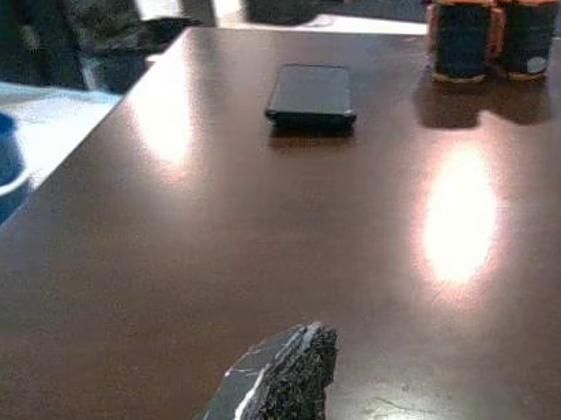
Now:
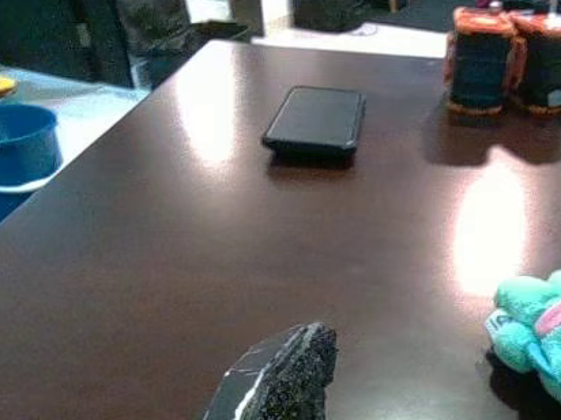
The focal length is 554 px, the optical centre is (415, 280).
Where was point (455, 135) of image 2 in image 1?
[443, 102]
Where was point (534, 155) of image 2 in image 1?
[520, 117]
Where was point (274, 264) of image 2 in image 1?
[295, 222]
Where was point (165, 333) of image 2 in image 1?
[205, 287]
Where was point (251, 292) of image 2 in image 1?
[279, 248]
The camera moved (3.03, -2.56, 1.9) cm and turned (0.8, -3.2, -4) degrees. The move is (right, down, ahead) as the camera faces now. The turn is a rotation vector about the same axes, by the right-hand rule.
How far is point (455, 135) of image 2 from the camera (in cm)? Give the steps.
Same point in image 1: (443, 102)
Lens distortion: small
Without the rotation = (443, 102) rotated by (-0.8, 3.2, 4) degrees = (486, 113)
Parallax in x = 486 − 455 = 31 px
Pixels from centre = 486 − 415 = 71 px
Depth = (focal length × move right − pixels from centre × move ahead) / parallax = (554 × 3.03 − 71 × 1.9) / 31 = (1678.62 − 134.9) / 31 = 1543.72 / 31 = 49.8 cm
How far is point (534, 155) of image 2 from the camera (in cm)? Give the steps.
Same point in image 1: (520, 117)
Lens distortion: small
Without the rotation = (520, 117) rotated by (-0.8, 3.2, 4) degrees = (563, 132)
Parallax in x = 563 − 534 = 29 px
Pixels from centre = 563 − 415 = 148 px
Depth = (focal length × move right − pixels from centre × move ahead) / parallax = (554 × 3.03 − 148 × 1.9) / 29 = (1678.62 − 281.2) / 29 = 1397.42 / 29 = 48.2 cm
